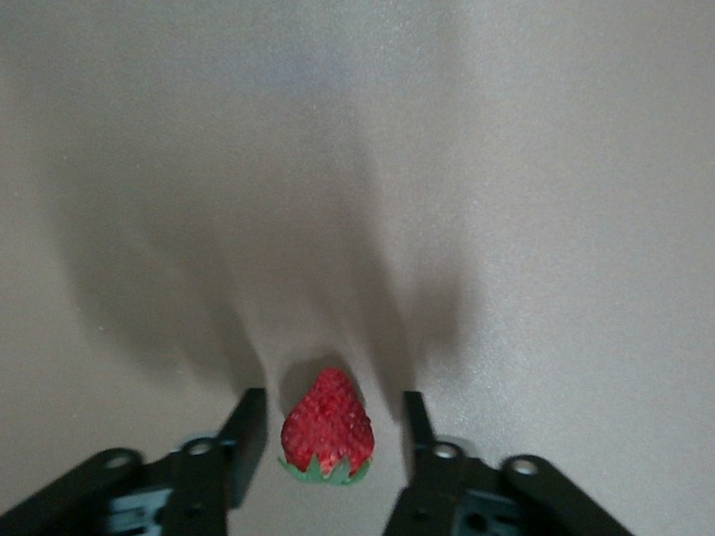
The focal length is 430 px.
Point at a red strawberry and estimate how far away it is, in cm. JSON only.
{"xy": [326, 430], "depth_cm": 13.6}
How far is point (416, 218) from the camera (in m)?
0.144
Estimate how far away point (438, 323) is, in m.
0.151
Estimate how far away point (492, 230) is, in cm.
14.4
